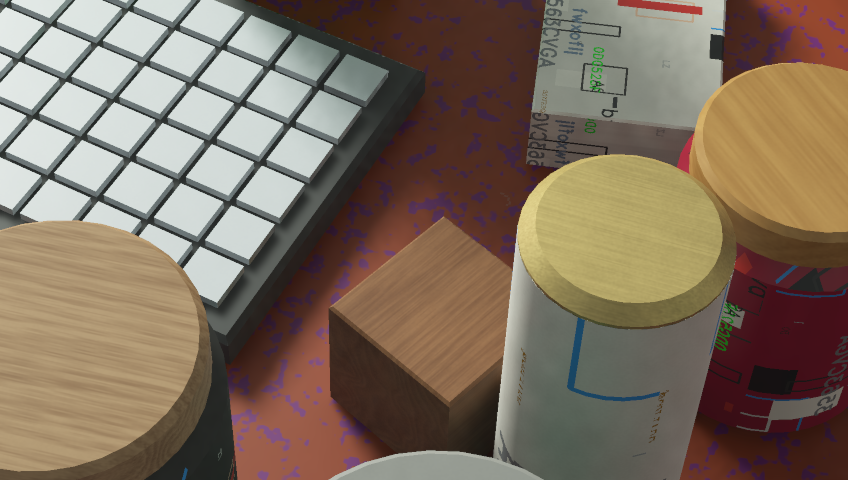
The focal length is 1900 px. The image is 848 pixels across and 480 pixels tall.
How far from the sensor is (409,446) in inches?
22.08

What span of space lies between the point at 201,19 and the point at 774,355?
9.37 inches

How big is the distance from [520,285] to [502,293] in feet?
0.289

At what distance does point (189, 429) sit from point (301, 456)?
159 mm

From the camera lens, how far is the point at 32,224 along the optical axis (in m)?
0.433

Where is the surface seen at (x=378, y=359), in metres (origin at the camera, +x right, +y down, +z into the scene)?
(-0.013, 0.034, 0.541)

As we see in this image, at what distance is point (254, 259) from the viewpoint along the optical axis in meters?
0.597

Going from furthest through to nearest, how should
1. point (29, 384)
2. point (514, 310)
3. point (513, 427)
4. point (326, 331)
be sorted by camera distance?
1. point (326, 331)
2. point (513, 427)
3. point (514, 310)
4. point (29, 384)

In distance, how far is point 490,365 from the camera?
0.534 meters

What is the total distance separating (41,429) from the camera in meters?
0.400

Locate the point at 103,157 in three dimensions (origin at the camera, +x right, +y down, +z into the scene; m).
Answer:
(-0.104, -0.027, 0.618)

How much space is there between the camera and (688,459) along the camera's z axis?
0.573 metres

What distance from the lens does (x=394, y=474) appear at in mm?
410

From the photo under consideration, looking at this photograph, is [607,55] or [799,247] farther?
[607,55]

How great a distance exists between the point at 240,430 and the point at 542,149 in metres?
0.143

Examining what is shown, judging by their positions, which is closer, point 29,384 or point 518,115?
point 29,384

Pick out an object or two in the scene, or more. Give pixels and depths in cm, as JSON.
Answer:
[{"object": "block", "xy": [425, 345], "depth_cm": 53.8}]

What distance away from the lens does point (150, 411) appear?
40.3cm
